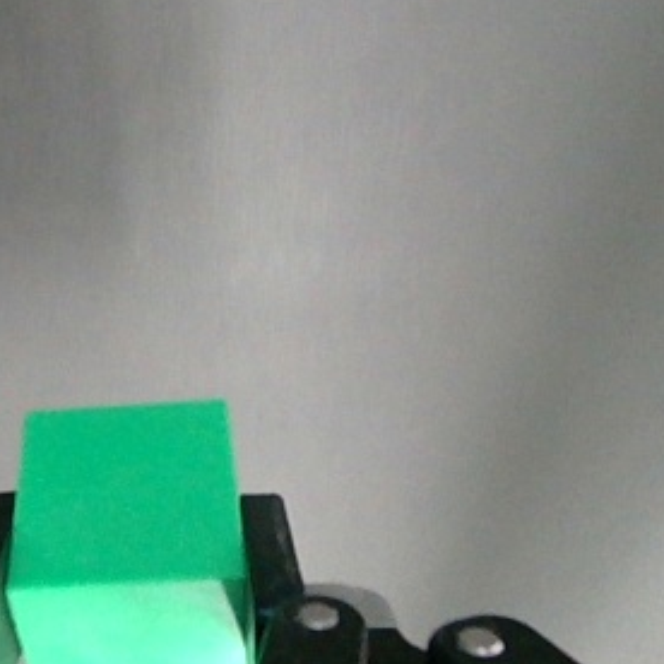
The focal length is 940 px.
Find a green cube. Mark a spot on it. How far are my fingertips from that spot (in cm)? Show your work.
Where the fingertips would meet: pixel (136, 586), depth ≈ 16.4 cm
Green cube: pixel (126, 585), depth ≈ 12.9 cm
Ahead = object depth − fingertip depth = 12.9 − 16.4 = -3.5 cm
Right of the fingertips ≈ 0.1 cm
Down from the fingertips ≈ -1.3 cm
Total distance = √(ahead² + right² + down²) = √((-3.5)² + 0.1² + (-1.3)²) = 3.7 cm
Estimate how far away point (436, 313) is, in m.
0.299
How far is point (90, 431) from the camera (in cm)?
15.0
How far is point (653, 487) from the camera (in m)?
0.391
